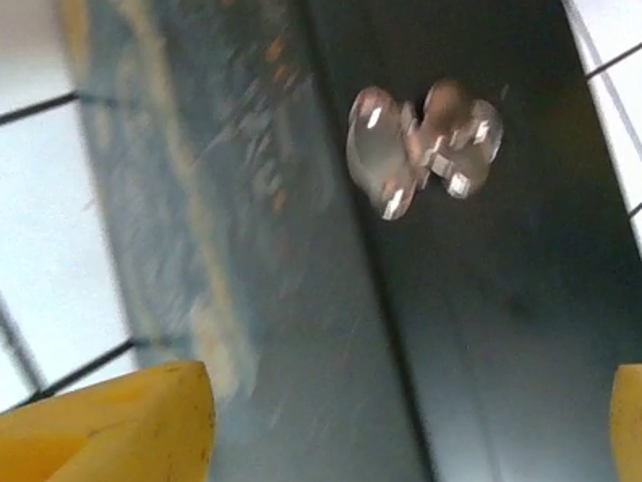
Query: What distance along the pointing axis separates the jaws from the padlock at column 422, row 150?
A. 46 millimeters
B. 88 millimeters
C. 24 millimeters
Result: A
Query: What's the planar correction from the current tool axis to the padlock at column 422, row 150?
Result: Right: 2 millimeters / up: 18 millimeters.
